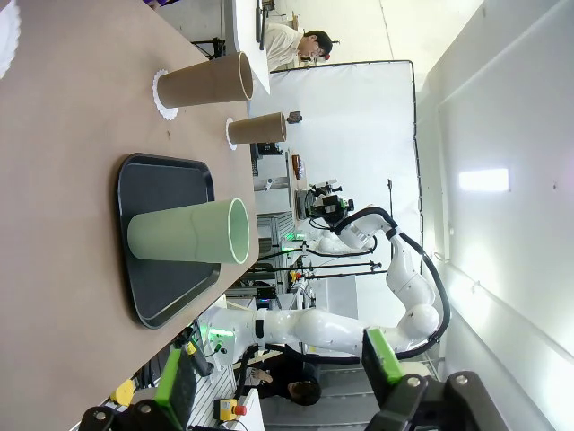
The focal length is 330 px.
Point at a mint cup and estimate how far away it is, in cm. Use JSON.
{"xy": [187, 232], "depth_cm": 39.3}
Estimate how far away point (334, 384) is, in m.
3.78
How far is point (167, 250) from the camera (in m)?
0.41
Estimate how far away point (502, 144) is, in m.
2.35
